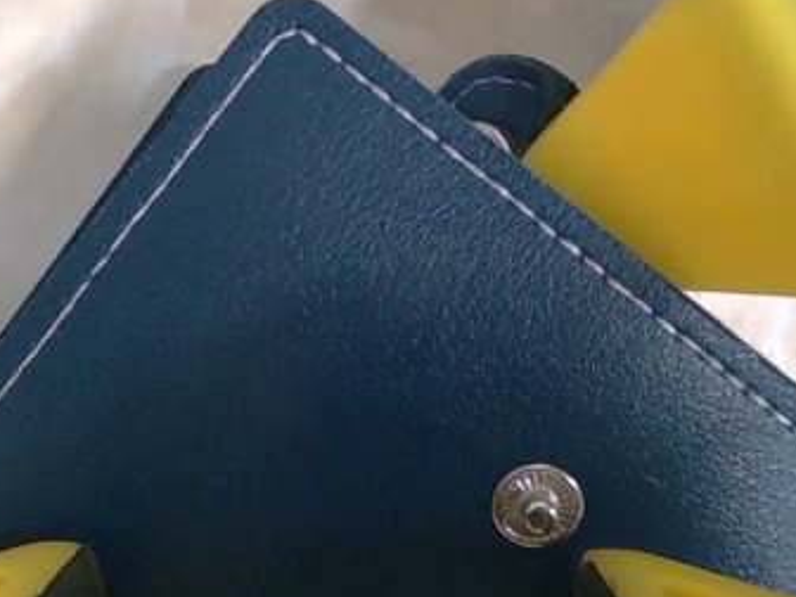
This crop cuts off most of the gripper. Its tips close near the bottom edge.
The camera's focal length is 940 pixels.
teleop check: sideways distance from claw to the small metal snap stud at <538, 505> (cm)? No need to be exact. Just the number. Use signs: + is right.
2
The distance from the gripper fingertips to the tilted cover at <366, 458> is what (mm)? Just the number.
15
